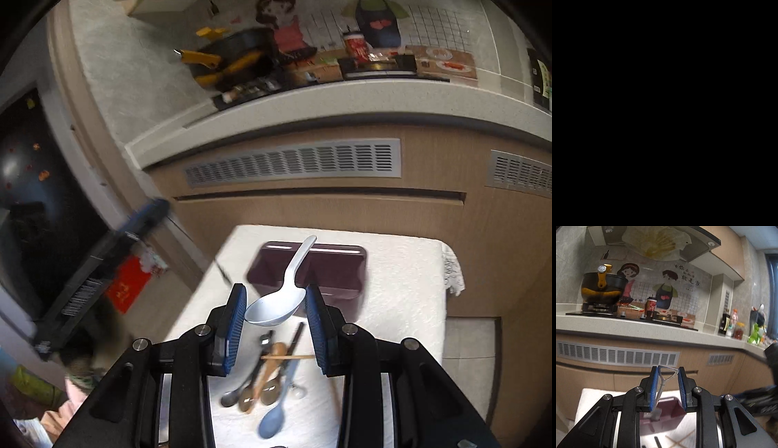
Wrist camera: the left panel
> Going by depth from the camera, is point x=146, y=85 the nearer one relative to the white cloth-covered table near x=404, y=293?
no
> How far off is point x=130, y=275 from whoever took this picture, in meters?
Roughly 1.618 meters from the viewpoint.
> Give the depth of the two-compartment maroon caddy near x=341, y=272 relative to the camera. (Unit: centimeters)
Looks like 35.2 centimeters.
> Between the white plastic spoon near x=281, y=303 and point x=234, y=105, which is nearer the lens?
The white plastic spoon near x=281, y=303, I think.
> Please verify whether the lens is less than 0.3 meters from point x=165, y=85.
no
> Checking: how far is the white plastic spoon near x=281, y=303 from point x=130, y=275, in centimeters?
About 202.4 centimeters.
